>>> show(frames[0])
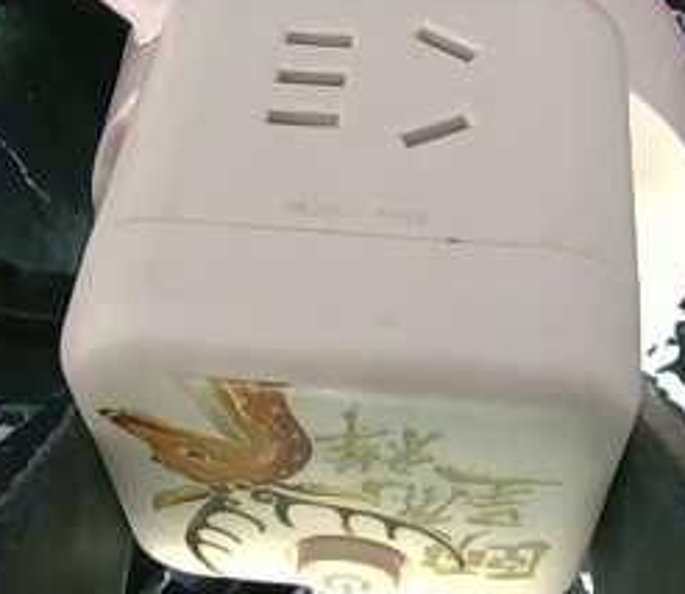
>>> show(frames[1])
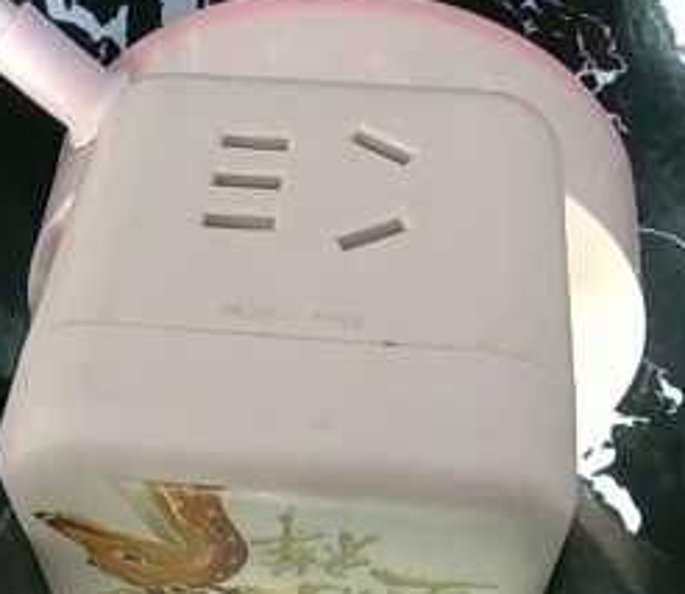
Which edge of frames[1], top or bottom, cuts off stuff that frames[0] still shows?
bottom
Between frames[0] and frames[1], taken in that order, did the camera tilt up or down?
up
